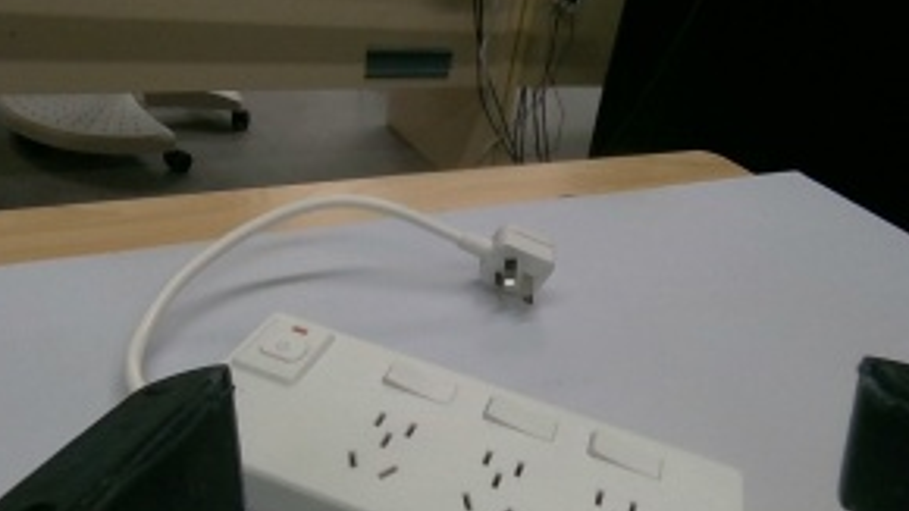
**Question:** A horizontal line sweeps up the photo from the bottom edge. Which of the white power strip or the plug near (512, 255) does it touch first?
**Answer:** the white power strip

**Question:** To stretch a string straight from the camera to one object, which needs the longer string, the white power strip or the plug?
**Answer:** the plug

**Question:** Which has less clearance from the photo's bottom edge, the plug or the white power strip?
**Answer:** the white power strip

**Question:** If a second camera were placed far out along the first camera's view direction, facing back at it, which object would it see as more distant, the plug or the white power strip?
**Answer:** the white power strip

